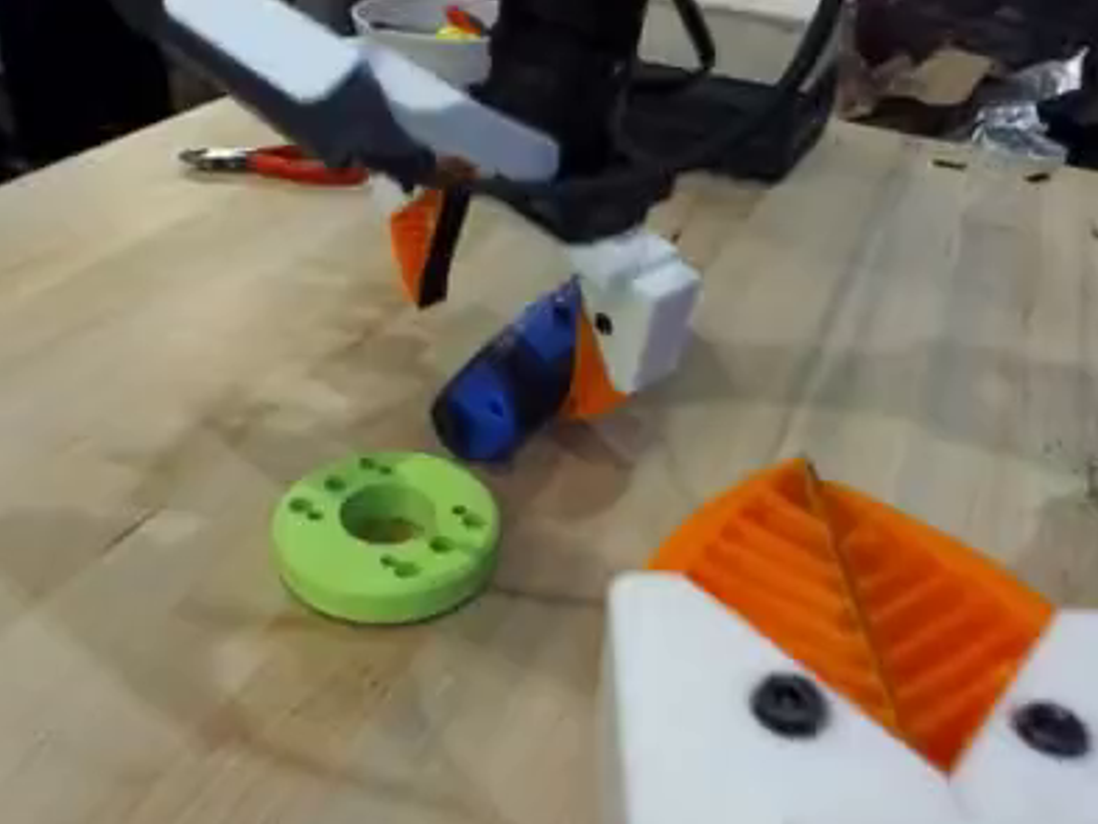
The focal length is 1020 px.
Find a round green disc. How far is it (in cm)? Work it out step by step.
Pixel: (386, 529)
Endpoints: (272, 539), (495, 539)
Size in the image = 495 - 272 = 223 px
Actual size ≈ 8.4 cm
Depth = focal length * actual size / size in the image = 1020 * 8.4 / 223 = 38.4 cm
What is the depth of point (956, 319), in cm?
61.8
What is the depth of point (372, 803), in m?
0.319
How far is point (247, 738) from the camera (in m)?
0.335
